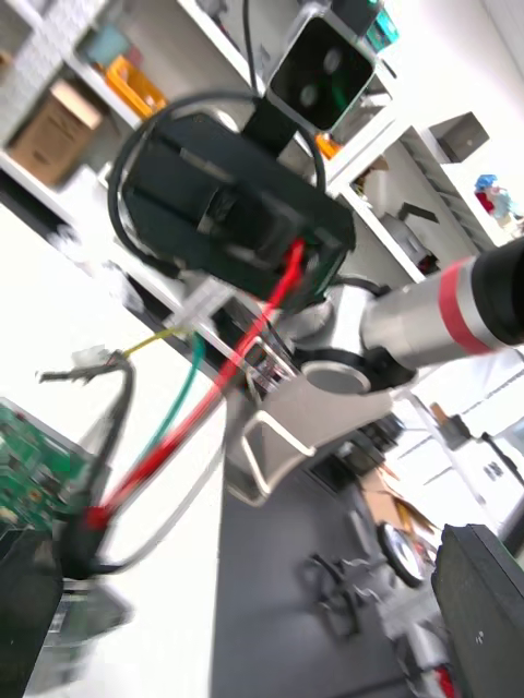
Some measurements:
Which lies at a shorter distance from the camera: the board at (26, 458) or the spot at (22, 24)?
The board at (26, 458)
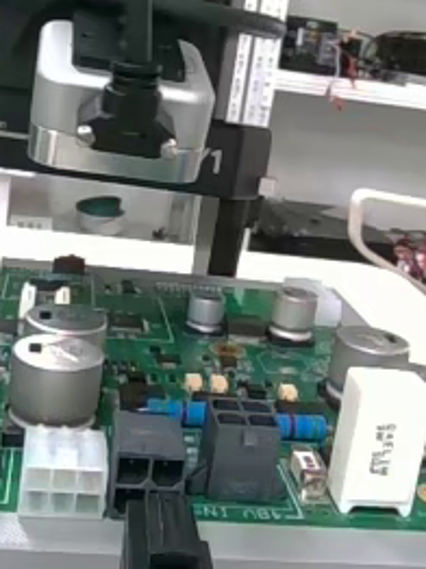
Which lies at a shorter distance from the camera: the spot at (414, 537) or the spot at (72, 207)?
The spot at (414, 537)
